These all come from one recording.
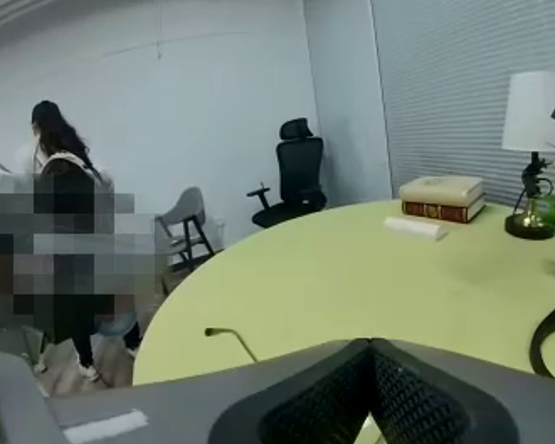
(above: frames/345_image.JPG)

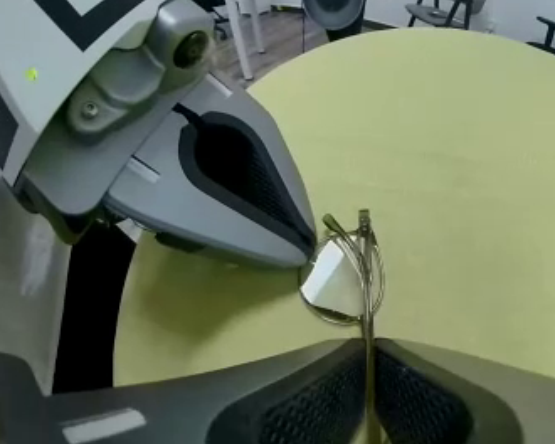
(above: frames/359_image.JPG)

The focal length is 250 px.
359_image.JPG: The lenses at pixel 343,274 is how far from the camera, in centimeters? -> The depth is 15.3 cm.
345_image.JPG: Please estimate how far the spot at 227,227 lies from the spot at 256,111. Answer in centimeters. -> About 115.5 cm.
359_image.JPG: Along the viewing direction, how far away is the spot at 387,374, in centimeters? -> I'd estimate 8.6 cm.
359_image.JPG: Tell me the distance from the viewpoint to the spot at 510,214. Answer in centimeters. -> Depth: 14.2 cm.
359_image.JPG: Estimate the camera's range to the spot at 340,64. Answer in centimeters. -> Around 30.1 cm.
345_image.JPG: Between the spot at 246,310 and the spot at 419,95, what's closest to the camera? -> That's the spot at 246,310.
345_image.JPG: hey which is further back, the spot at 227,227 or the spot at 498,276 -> The spot at 227,227 is deeper.
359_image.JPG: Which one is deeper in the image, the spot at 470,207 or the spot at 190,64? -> Farther: the spot at 470,207
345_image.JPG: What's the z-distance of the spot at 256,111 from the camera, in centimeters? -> Roughly 238.5 cm.
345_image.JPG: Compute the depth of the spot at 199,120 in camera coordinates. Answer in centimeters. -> 235.7 cm or so.
